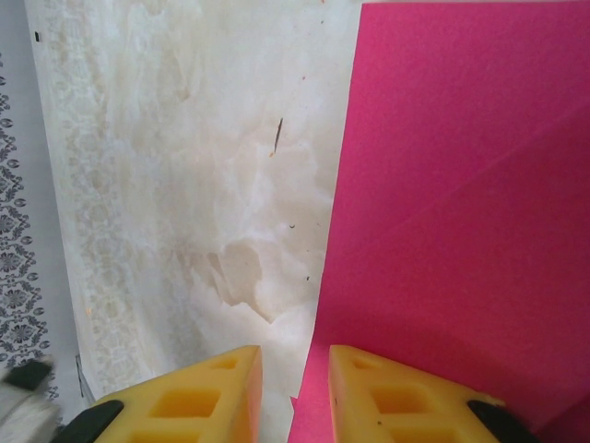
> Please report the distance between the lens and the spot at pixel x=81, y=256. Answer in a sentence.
Judging by eye, the spot at pixel x=81, y=256 is 40.7 cm from the camera.
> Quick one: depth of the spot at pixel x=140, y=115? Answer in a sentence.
The camera depth at the spot at pixel x=140, y=115 is 19.1 cm.
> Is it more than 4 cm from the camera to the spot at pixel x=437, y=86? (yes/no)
yes
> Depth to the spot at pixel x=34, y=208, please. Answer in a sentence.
Measured from the camera, the spot at pixel x=34, y=208 is 53.9 cm away.
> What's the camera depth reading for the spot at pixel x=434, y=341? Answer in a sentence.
The distance from the camera to the spot at pixel x=434, y=341 comes out to 7.2 cm.
